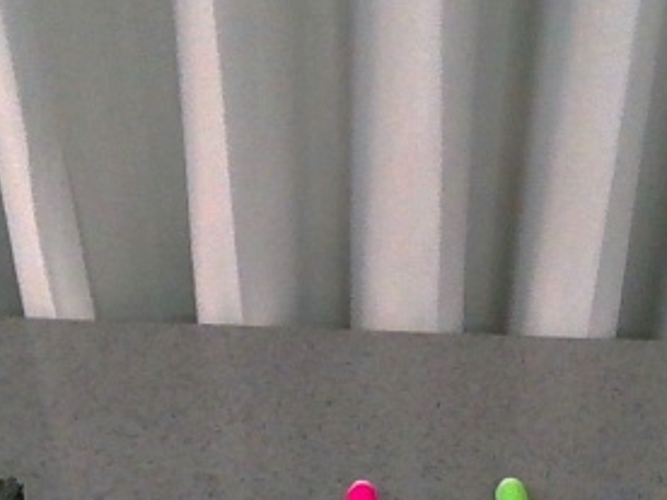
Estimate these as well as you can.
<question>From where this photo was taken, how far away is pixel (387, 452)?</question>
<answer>54.0 cm</answer>
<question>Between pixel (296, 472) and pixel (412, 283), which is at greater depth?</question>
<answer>pixel (412, 283)</answer>
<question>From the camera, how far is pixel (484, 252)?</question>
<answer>66.1 cm</answer>
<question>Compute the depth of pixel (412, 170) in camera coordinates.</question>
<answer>60.2 cm</answer>
